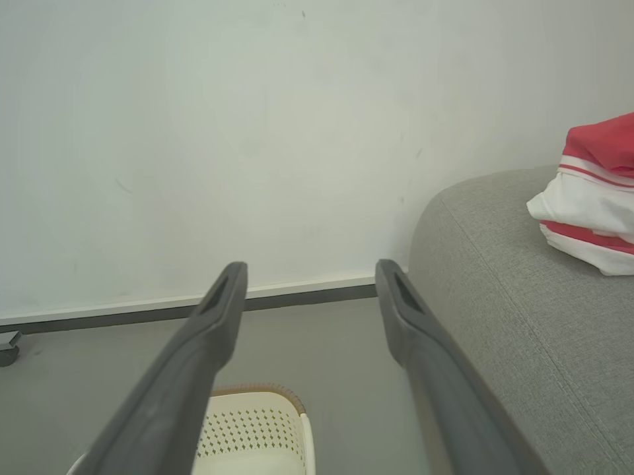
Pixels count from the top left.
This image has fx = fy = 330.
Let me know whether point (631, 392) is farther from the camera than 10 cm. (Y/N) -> Y
